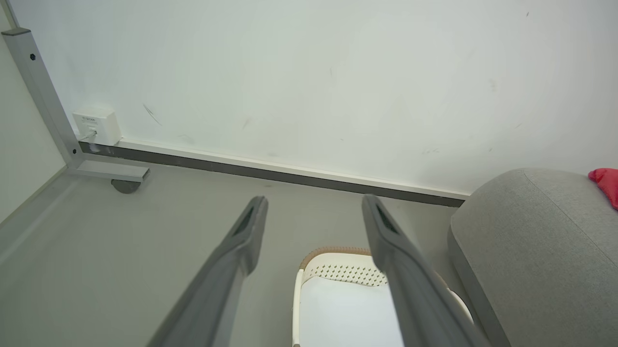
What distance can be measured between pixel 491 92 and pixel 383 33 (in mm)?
351

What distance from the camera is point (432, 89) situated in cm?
62.3

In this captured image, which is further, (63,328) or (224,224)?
(224,224)

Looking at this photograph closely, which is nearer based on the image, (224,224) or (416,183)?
(224,224)

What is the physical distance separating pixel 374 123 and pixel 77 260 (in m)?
0.802

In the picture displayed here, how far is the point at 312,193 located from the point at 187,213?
1.261 ft

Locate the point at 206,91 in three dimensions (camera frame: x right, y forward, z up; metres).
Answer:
(-0.273, 0.622, 0.246)

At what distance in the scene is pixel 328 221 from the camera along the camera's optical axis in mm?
722

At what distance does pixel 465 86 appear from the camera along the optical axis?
2.025ft

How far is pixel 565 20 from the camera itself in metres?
0.509

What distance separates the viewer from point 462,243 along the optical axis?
0.595 m

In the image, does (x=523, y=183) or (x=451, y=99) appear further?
(x=451, y=99)

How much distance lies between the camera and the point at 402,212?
81.9cm

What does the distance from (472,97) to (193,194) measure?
0.840 meters

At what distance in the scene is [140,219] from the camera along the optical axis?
598 millimetres

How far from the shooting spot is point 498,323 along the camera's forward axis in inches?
18.41

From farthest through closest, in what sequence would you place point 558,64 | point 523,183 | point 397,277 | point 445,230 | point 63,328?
point 445,230 > point 558,64 > point 523,183 > point 63,328 > point 397,277

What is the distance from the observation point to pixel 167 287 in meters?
0.492

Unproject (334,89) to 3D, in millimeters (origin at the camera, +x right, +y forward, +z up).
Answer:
(66, 622, 249)

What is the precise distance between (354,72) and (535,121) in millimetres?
577

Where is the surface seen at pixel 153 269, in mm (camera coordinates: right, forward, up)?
(-346, 513, -191)

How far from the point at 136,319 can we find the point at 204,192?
1.196ft

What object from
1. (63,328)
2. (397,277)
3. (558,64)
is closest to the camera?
(397,277)
